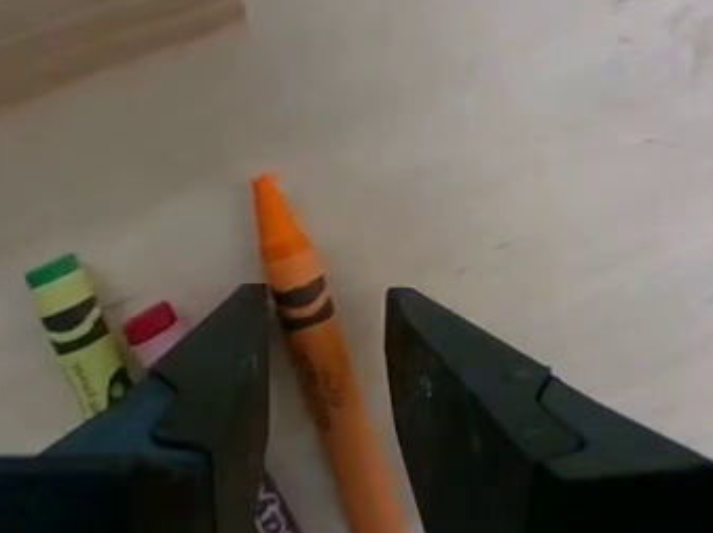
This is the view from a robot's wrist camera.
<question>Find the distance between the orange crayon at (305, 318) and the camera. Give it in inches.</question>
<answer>about 4.3 inches</answer>
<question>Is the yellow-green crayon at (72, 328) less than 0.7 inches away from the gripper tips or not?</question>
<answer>no</answer>
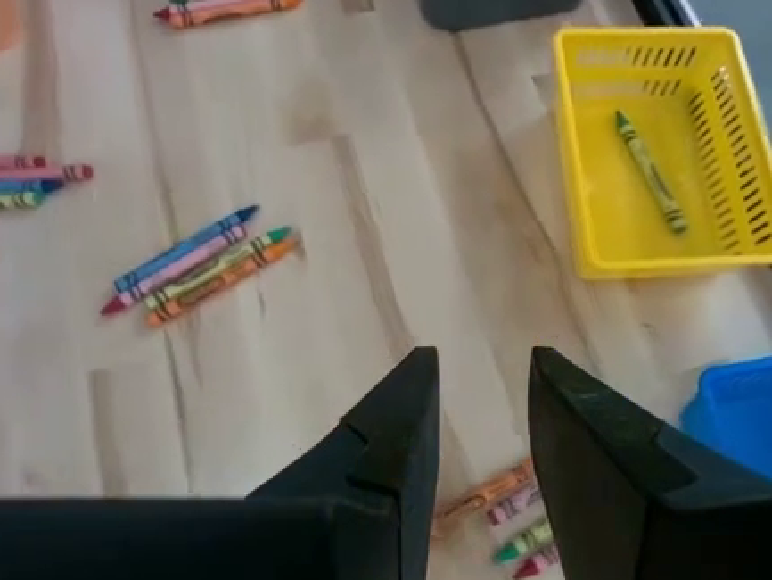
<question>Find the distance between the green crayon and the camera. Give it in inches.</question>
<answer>about 14.3 inches</answer>
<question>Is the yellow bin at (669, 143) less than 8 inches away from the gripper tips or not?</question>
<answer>no</answer>
